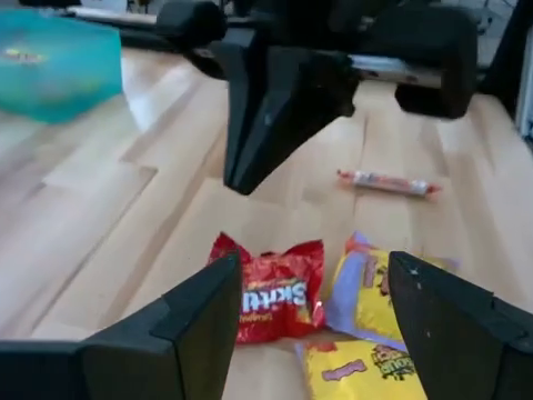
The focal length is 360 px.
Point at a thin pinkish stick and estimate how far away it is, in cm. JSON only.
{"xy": [386, 183], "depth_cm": 31.3}
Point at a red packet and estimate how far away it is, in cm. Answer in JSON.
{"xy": [278, 293], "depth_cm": 20.9}
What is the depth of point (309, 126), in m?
0.201
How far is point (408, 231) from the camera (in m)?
0.280
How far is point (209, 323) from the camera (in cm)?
7.3
